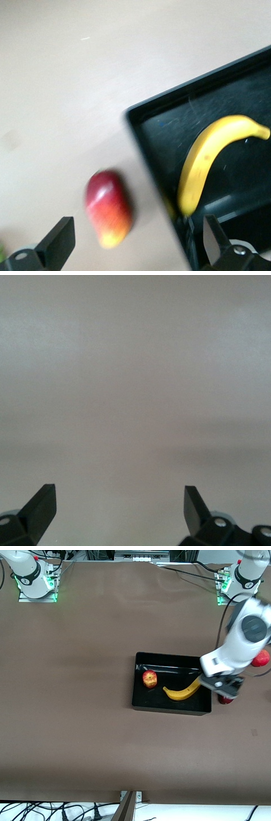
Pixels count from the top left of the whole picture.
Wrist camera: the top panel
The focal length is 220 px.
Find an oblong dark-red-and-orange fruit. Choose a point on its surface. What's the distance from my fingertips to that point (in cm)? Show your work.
Where the fingertips would meet: at (140, 220), depth ≈ 16.4 cm
Oblong dark-red-and-orange fruit: at (108, 209), depth ≈ 32.1 cm
Ahead = object depth − fingertip depth = 32.1 − 16.4 = 15.7 cm
Right of the fingertips ≈ -5.7 cm
Down from the fingertips ≈ 4.3 cm
Distance = √(ahead² + right² + down²) = √(15.7² + (-5.7)² + 4.3²) = 17.2 cm
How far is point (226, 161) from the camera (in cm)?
36.7
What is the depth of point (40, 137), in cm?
37.2
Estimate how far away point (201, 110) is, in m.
0.361
